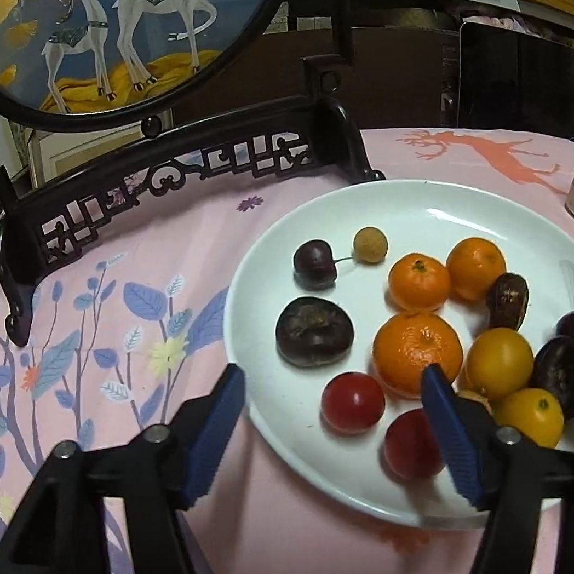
1. If this photo were flipped upside down, would the dark brown round fruit located at (314, 339) appear below the tan longan?
No
2. If someone viewed this photo upside down, would the tan longan look higher than the dark brown round fruit located at (314, 339) to them?
No
